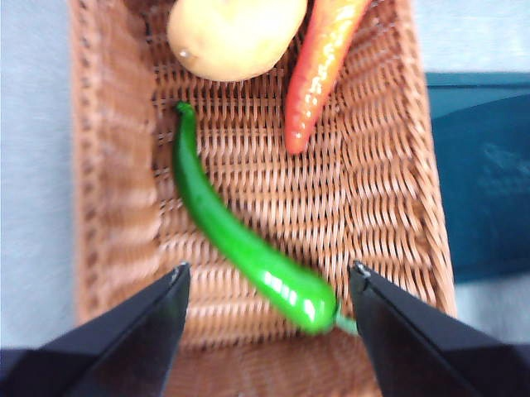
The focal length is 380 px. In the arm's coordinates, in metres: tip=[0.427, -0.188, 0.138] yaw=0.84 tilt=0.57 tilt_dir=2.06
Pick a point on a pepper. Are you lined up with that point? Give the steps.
Pepper: at (241, 249)
Going straight down, the gripper lands at: (238, 271)
Offset right in the image ≈ 0.001 m
Offset up in the image ≈ 0.013 m
Image right, in the arm's axes = (cos(yaw), sin(yaw)) = (cos(0.84), sin(0.84)) = (0.667, 0.745)
Image up, in the arm's axes = (-sin(yaw), cos(yaw)) = (-0.745, 0.667)
Move = offset right * image right + offset up * image up = 0.001 * (0.667, 0.745) + 0.013 * (-0.745, 0.667) = (-0.009, 0.009) m
Target = tip + move = (0.427, -0.188) + (-0.009, 0.009) = (0.418, -0.179) m
Length of the move = sqrt((-0.009)^2 + 0.009^2) = 0.013 m
Lined up (within 0.02 m)? 0.013 < 0.02, so yes
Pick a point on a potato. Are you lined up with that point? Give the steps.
Potato: at (233, 35)
Going straight down, the gripper lands at: (238, 271)
Offset right in the image ≈ -0.009 m
Offset up in the image ≈ 0.127 m
Image right, in the arm's axes = (cos(yaw), sin(yaw)) = (cos(0.84), sin(0.84)) = (0.667, 0.745)
Image up, in the arm's axes = (-sin(yaw), cos(yaw)) = (-0.745, 0.667)
Move = offset right * image right + offset up * image up = -0.009 * (0.667, 0.745) + 0.127 * (-0.745, 0.667) = (-0.101, 0.078) m
Target = tip + move = (0.427, -0.188) + (-0.101, 0.078) = (0.326, -0.110) m
Length of the move = sqrt((-0.101)^2 + 0.078^2) = 0.128 m
Lined up (within 0.02 m)? 0.128 >= 0.02, so no
